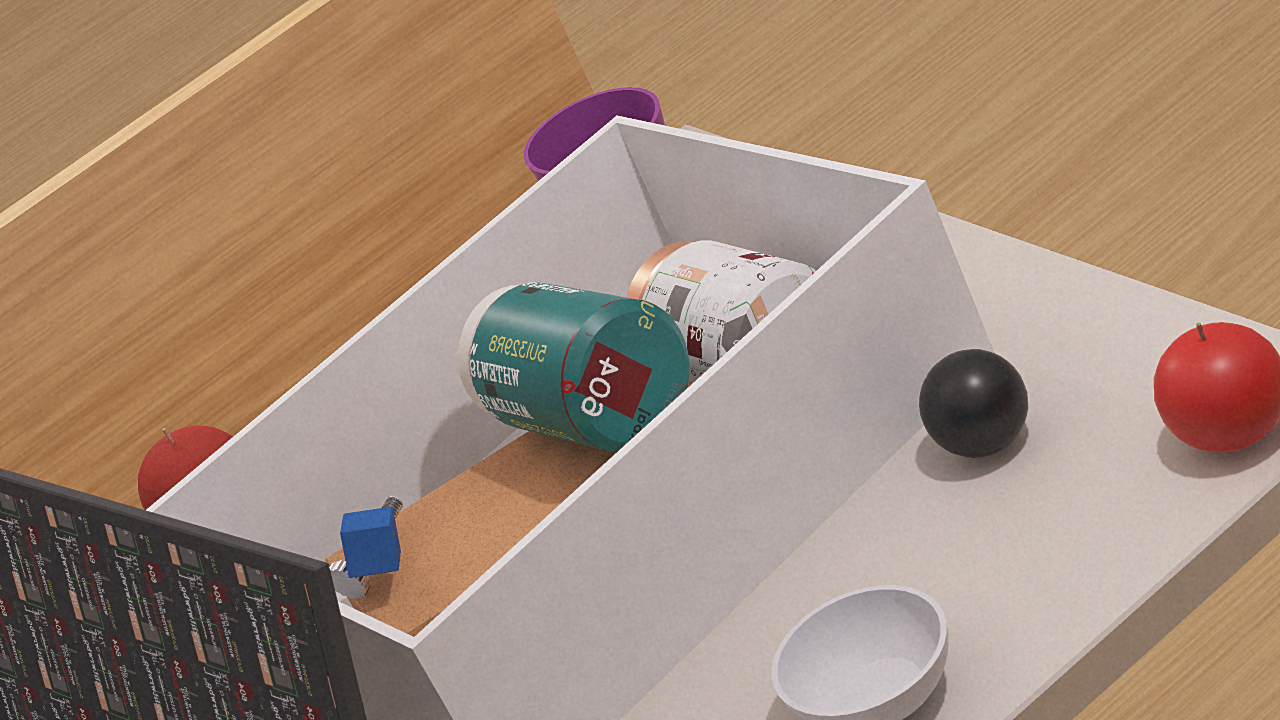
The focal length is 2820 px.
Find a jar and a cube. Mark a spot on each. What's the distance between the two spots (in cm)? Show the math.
Jar: pixel (572, 362), depth ≈ 146.2 cm
Cube: pixel (370, 542), depth ≈ 147.4 cm
Offset across the image ≈ 14.2 cm
Depth offset = 147.4 - 146.2 = 1.2 cm
Total distance = sqrt(offset across the image^2 + depth offset^2) = sqrt(14.2^2 + 1.2^2) = 14.3 cm
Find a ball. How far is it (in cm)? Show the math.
Position in the image: (973, 403)
Opposite edges: (919, 403), (1027, 403)
Span in the image = 1027 - 919 = 108 px
Physical span ≈ 5.5 cm
Distance = focal length * physical span / span in the image = 2820 * 5.5 / 108 = 143.6 cm
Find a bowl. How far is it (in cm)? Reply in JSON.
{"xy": [863, 656], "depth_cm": 137.7}
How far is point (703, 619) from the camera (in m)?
1.45
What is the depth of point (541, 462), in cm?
154.8
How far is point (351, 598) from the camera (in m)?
1.53
